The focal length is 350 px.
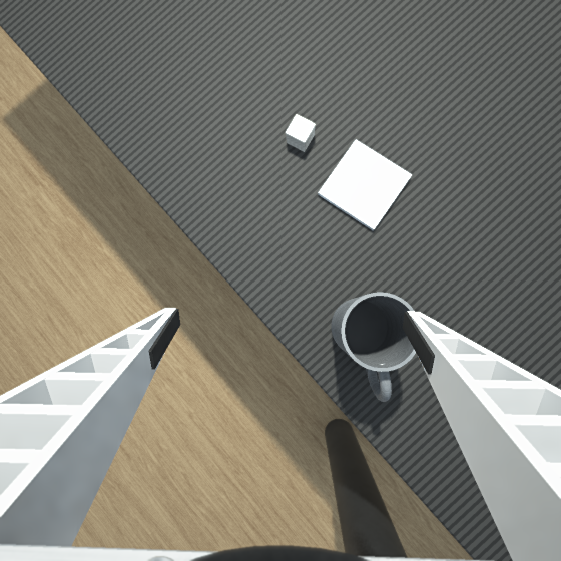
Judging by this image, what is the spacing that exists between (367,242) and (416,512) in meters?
1.029

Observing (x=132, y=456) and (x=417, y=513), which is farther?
(x=132, y=456)

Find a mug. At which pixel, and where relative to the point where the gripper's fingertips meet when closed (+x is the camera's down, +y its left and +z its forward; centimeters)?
(374,337), offset (5.1, -10.5, 27.0)

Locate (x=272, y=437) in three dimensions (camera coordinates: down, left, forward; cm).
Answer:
(49.6, 2.4, 111.3)

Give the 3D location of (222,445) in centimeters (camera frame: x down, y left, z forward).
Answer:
(52.5, 18.3, 112.1)

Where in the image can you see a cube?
[300,133]

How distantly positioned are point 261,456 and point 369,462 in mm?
333

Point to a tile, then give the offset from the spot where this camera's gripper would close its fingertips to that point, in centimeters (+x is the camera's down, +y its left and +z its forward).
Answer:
(364, 184), offset (-13.1, -9.7, 28.3)

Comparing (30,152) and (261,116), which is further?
(30,152)

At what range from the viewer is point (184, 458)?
44.29 inches

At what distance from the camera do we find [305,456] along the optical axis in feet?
3.613

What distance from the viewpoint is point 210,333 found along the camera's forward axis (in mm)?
1157

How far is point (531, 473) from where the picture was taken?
0.220 ft

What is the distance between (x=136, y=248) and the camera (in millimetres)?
1201

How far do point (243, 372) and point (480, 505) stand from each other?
822mm

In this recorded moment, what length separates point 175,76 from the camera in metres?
0.464

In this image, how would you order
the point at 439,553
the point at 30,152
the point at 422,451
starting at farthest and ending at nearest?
the point at 30,152
the point at 439,553
the point at 422,451

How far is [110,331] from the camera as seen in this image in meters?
1.180

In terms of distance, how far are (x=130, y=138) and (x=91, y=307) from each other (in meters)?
0.899

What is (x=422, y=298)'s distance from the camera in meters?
0.416
